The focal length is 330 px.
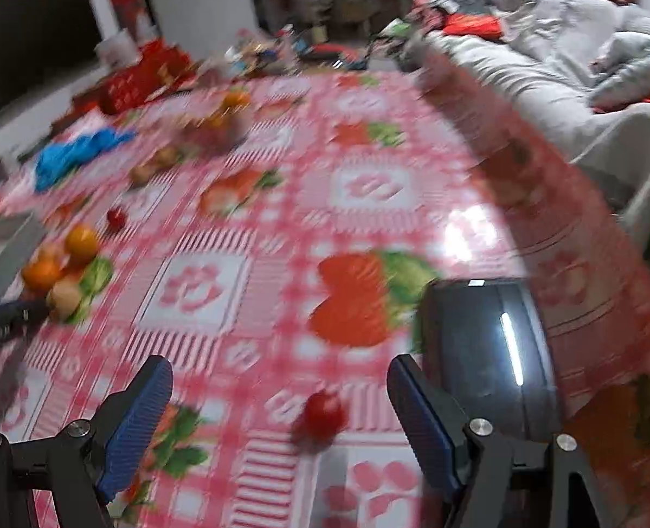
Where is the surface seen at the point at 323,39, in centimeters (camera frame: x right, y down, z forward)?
(8.8, -313.5, 392.0)

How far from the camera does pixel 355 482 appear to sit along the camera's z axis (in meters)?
0.128

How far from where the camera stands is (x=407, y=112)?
42.0 centimetres

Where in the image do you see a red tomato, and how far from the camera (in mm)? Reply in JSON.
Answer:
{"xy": [322, 417], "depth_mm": 138}

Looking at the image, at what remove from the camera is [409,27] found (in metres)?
1.900

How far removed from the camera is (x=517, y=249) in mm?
217

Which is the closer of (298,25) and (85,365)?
(85,365)

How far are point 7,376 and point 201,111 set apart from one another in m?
0.412

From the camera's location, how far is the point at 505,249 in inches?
8.71

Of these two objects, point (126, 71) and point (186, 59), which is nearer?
point (126, 71)

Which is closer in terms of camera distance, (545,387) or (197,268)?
(545,387)

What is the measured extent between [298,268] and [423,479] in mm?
153

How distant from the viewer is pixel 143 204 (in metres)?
0.316

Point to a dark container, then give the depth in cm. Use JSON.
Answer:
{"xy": [487, 352], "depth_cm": 15.6}

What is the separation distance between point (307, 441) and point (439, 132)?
359 millimetres

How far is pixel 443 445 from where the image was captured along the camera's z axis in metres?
0.069

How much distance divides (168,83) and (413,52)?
196.4 cm

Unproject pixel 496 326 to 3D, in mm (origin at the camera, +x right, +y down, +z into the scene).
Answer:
(97, 33, 166)

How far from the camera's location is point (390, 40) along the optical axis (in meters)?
1.970
